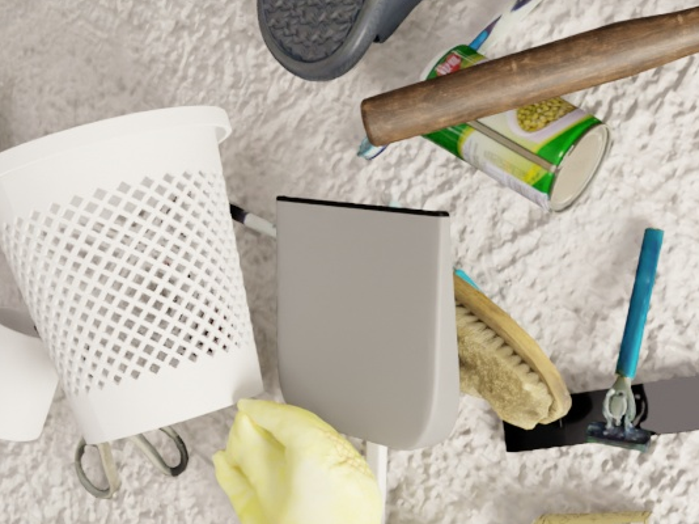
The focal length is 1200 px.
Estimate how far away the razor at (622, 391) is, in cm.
76.8
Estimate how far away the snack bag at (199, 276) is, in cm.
95.1
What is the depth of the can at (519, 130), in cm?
79.1
